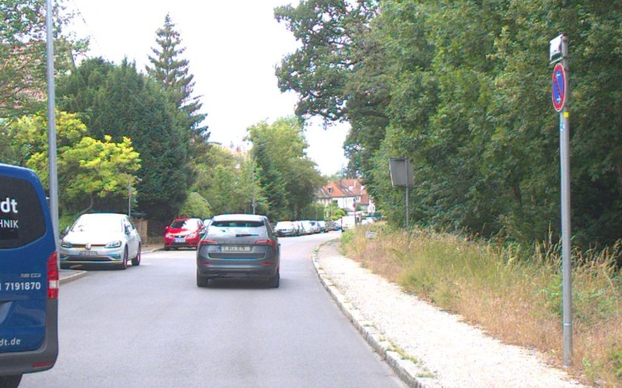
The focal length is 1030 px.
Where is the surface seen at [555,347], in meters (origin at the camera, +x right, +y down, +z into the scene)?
(2.47, 1.48, 10.59)

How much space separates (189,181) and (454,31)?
4053 cm

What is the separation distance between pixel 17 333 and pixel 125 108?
1725 inches

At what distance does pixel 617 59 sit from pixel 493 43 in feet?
9.02

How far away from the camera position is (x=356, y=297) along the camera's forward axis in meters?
17.6

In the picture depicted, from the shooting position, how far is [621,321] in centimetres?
961

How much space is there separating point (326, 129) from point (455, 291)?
59502 millimetres

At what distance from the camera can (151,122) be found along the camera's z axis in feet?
165

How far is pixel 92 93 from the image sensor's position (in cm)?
5156

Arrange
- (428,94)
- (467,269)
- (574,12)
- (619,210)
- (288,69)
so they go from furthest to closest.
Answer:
(288,69) > (428,94) > (619,210) > (467,269) > (574,12)

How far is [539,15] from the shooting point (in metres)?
15.0

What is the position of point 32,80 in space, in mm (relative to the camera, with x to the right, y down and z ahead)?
(-8144, -3183, 29764)

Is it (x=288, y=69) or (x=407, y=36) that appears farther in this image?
(x=288, y=69)

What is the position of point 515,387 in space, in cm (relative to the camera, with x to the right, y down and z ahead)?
(166, 151, 851)

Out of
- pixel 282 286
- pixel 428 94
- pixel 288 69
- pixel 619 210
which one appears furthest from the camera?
pixel 288 69

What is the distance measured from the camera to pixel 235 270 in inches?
802

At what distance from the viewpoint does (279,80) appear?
71.8 m

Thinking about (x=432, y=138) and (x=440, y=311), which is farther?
(x=432, y=138)

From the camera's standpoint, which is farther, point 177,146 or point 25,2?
point 177,146

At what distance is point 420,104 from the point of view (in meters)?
28.3

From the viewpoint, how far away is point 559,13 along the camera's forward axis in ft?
47.5

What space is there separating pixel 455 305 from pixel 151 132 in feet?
121

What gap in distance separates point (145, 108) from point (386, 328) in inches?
1526
